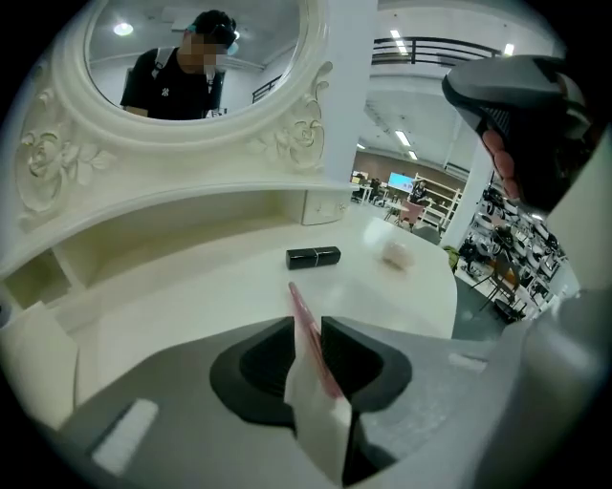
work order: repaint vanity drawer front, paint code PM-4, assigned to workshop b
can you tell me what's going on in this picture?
a gripper is over a white vanity table with a few small items on it, and a person in a black shirt shows up in the mirror while a cluttered room stretches out behind.
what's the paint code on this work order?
the paint code is PM-4.
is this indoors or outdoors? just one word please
indoors
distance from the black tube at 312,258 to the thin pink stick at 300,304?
0.063 m
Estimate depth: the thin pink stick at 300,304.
0.134 m
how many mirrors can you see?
there's one mirror.
